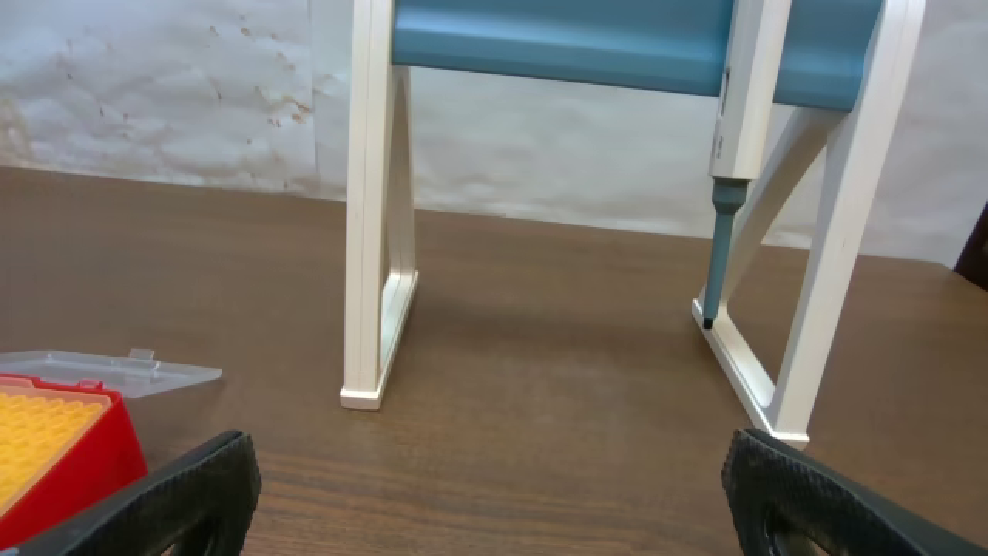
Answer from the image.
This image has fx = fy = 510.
**Question:** How far is the tip box @ (54, 440) displaced sideways from the gripper fingers?
1: right 0.200 m
2: left 0.200 m
**Answer:** 2

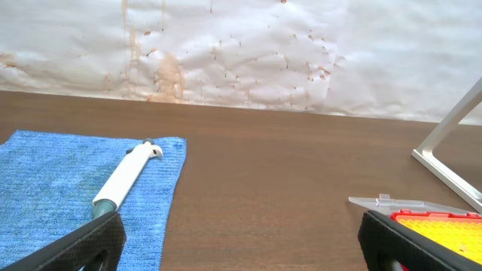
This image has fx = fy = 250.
**Question:** How far is the pipette @ (123, 178) displaced sideways from the gripper fingers?
1: left 0.163 m
2: right 0.163 m
**Answer:** 1

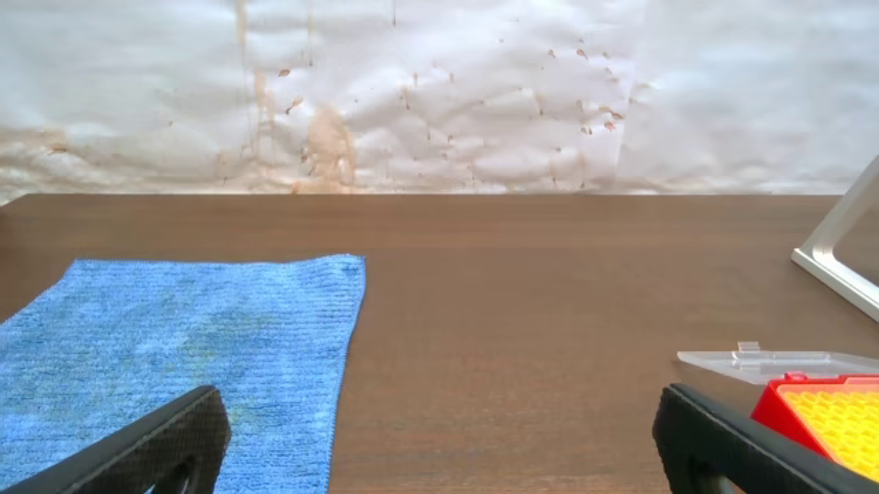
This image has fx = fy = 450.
**Question:** How far is the cloth @ (180, 345) displaced sideways from the gripper fingers?
1: left 0.210 m
2: right 0.210 m
**Answer:** 1

